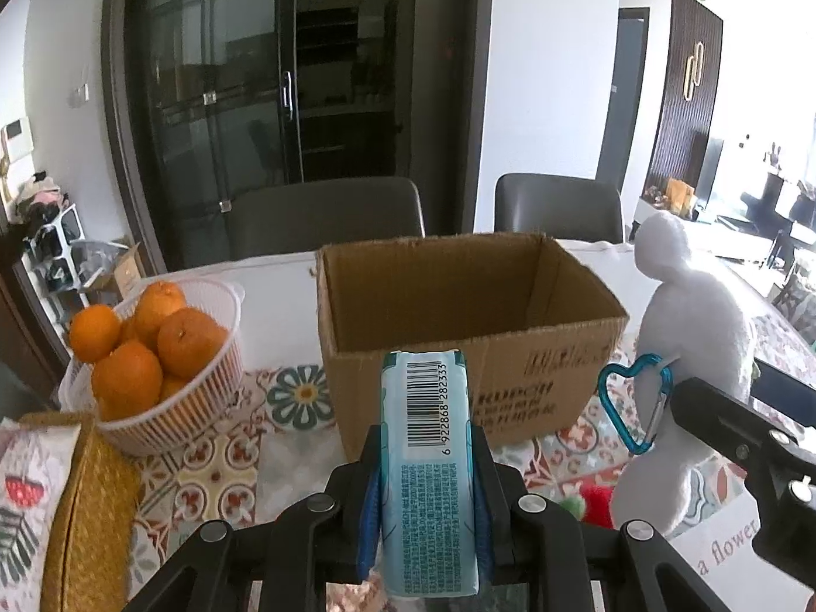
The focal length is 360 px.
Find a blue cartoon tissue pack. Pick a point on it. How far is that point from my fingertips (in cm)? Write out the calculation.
Where the fingertips would meet: at (424, 439), depth ≈ 13.1 cm
Blue cartoon tissue pack: at (427, 511), depth ≈ 8.6 cm
Ahead = object depth - fingertip depth = 8.6 - 13.1 = -4.5 cm
Right of the fingertips ≈ 0.1 cm
Down from the fingertips ≈ 0.8 cm
Total distance = sqrt(ahead^2 + right^2 + down^2) = sqrt((-4.5)^2 + 0.1^2 + 0.8^2) = 4.6 cm
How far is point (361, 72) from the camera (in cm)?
242.5
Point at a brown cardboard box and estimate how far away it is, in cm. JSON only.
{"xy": [528, 371], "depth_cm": 25.8}
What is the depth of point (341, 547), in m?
0.068
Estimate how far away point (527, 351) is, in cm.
24.2
